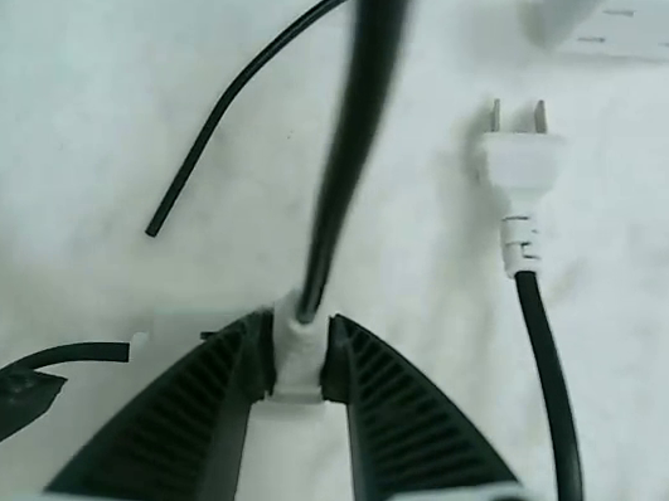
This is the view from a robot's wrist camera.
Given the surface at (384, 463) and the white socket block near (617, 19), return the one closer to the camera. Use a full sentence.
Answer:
Weighing the surface at (384, 463) against the white socket block near (617, 19) for camera distance, the nearer is the surface at (384, 463).
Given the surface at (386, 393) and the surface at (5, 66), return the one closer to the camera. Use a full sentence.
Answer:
Weighing the surface at (386, 393) against the surface at (5, 66) for camera distance, the nearer is the surface at (386, 393).
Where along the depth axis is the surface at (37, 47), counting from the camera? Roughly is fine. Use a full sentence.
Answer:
Relative to the camera, the surface at (37, 47) sits at a depth of 161 millimetres.
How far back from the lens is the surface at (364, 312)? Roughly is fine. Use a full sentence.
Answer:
The camera sees the surface at (364, 312) at a depth of 146 millimetres.
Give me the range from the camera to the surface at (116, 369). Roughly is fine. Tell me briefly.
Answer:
The surface at (116, 369) is at a depth of 149 millimetres.
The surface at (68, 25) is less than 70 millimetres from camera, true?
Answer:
no
